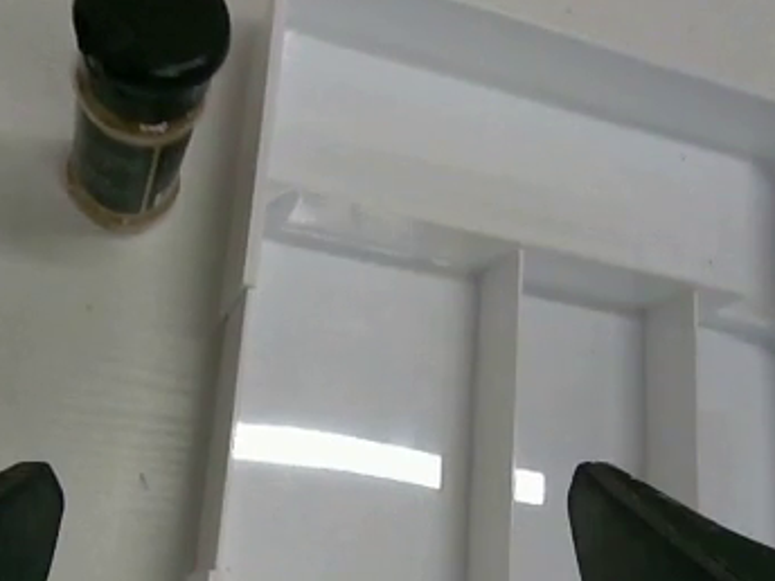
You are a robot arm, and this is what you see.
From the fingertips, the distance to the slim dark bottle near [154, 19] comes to 0.14 m.
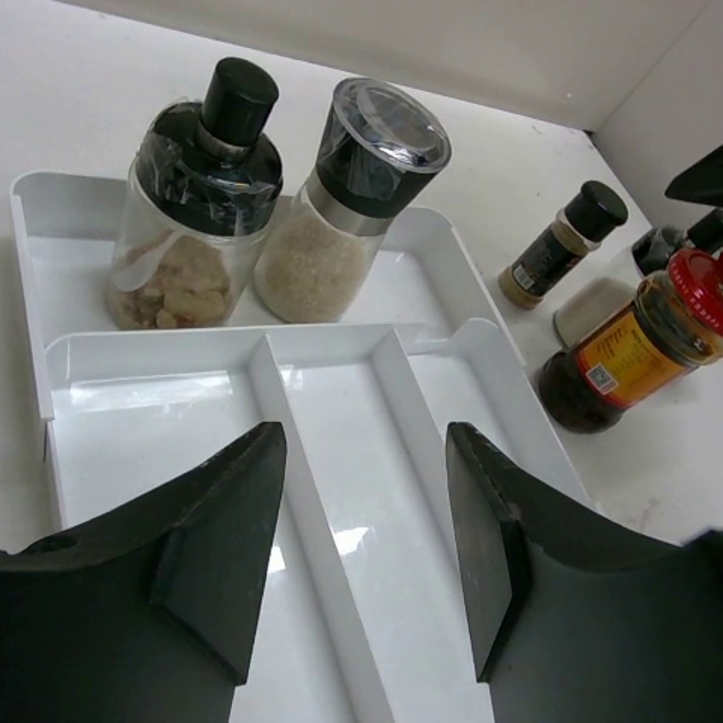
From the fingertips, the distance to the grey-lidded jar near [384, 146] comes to 0.16 m.
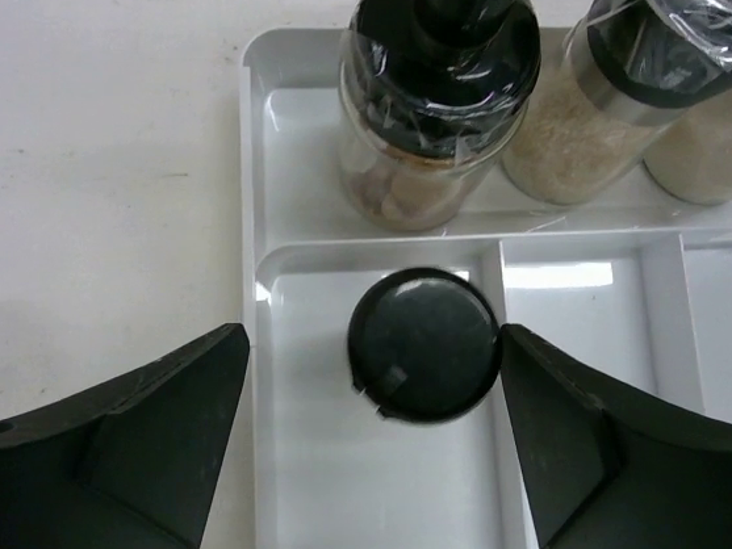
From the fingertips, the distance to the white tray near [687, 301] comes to 0.15 m.
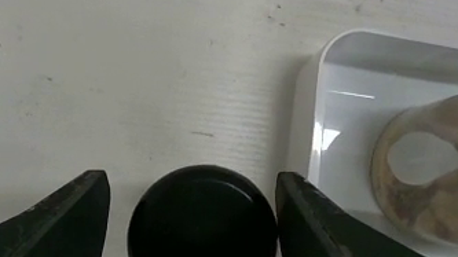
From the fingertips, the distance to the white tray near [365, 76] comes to 0.14 m.
